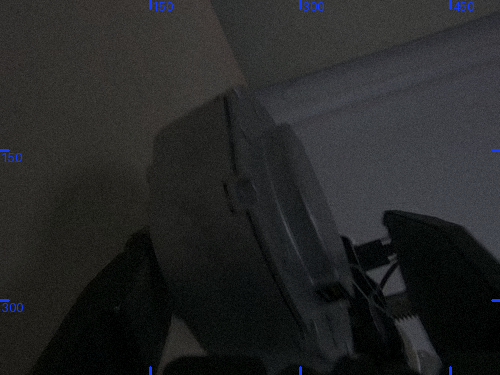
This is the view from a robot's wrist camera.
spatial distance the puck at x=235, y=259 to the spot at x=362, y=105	102.2 centimetres
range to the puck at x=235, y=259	7.0 centimetres
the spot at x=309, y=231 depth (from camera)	7.9 centimetres
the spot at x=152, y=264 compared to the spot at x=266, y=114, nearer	The spot at x=152, y=264
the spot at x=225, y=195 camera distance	7.0 centimetres
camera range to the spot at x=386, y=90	95.6 centimetres
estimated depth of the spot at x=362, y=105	98.3 centimetres
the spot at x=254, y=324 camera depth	7.3 centimetres
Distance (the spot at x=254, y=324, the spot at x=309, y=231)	2.6 centimetres
